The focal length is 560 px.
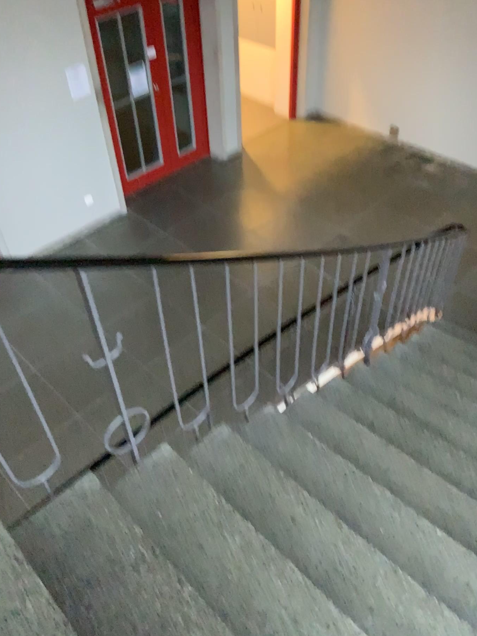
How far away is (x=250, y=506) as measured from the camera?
204 cm

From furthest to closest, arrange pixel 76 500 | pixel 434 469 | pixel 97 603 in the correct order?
pixel 434 469 > pixel 76 500 > pixel 97 603

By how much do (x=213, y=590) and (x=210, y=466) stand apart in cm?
56

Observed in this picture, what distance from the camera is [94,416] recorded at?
447 centimetres

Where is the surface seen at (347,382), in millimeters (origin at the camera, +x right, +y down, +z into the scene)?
(616, 365, 3179)

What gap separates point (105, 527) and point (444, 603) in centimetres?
119

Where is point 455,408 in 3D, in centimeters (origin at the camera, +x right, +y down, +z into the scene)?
(127, 53, 329)

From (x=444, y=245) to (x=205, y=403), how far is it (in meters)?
2.71

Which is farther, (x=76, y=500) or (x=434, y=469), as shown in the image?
(x=434, y=469)

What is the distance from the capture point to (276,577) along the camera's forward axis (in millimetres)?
1747

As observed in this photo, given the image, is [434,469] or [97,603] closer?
[97,603]

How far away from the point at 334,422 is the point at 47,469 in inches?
94.7

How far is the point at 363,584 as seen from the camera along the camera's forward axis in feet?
6.12

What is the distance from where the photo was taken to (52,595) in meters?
1.58

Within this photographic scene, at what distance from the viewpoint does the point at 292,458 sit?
2.39m

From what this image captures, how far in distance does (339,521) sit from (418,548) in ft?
1.00

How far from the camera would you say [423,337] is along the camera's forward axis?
14.1 ft

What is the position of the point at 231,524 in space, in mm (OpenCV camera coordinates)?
(-23, 682, 1862)

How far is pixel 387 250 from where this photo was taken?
321 centimetres

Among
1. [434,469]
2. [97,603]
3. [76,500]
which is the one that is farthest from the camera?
[434,469]

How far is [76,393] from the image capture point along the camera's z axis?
4.58 m

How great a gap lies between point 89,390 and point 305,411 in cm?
242
